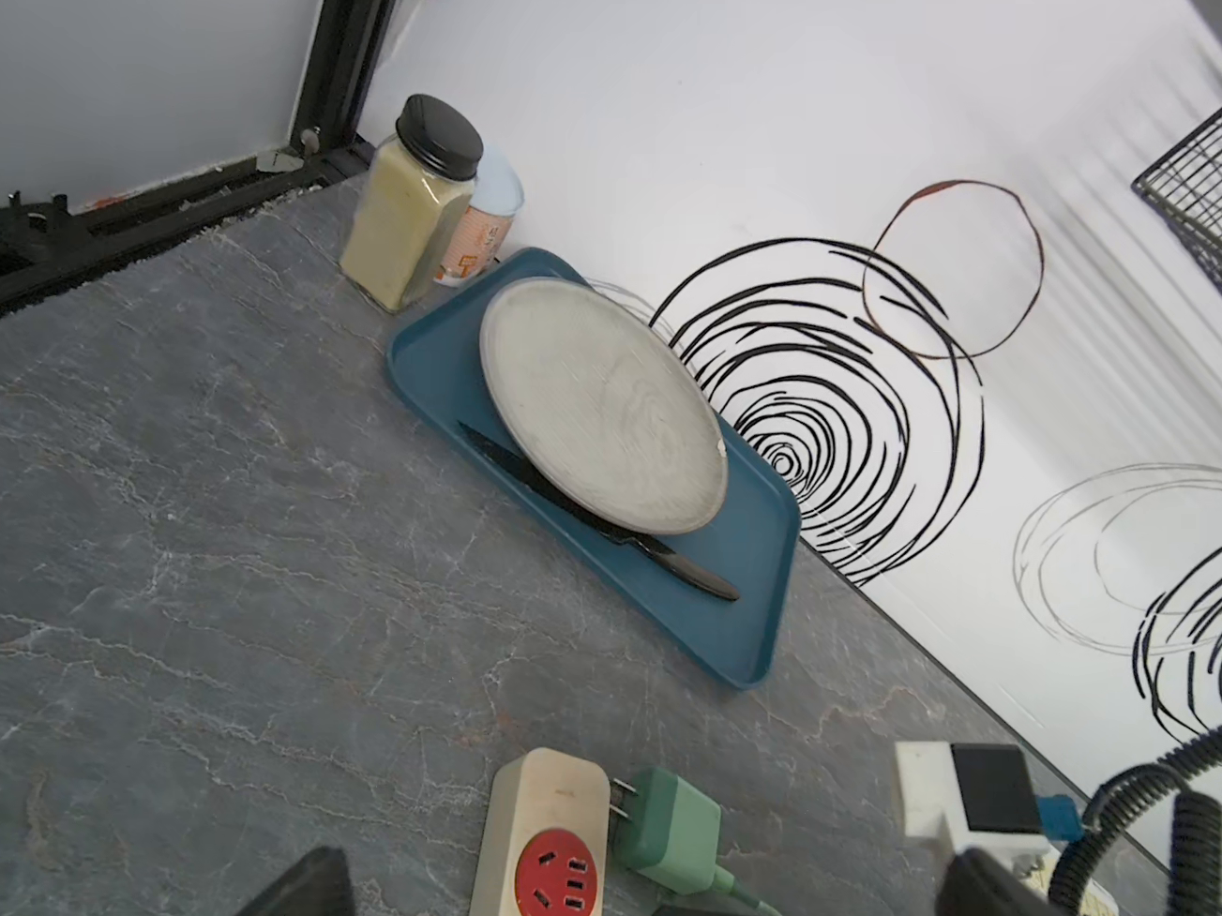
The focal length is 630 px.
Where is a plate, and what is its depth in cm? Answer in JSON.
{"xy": [604, 403], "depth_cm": 45.1}
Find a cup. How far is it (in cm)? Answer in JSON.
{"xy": [490, 216], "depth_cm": 39.7}
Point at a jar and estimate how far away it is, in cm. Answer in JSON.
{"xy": [408, 216], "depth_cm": 33.9}
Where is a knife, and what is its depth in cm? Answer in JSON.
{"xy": [592, 518], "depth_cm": 39.3}
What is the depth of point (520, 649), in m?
0.328
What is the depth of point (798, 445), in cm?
55.3
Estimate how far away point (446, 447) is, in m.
0.361
